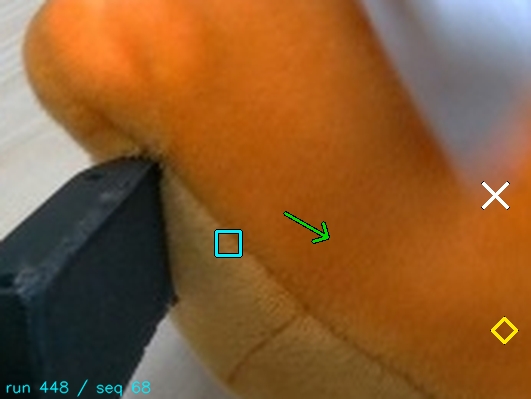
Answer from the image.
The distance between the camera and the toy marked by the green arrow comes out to 0.086 m.
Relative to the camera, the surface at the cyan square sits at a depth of 0.089 m.
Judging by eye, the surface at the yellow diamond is 0.080 m from the camera.
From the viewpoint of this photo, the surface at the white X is 0.077 m away.
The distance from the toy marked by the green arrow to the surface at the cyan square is 0.013 m.
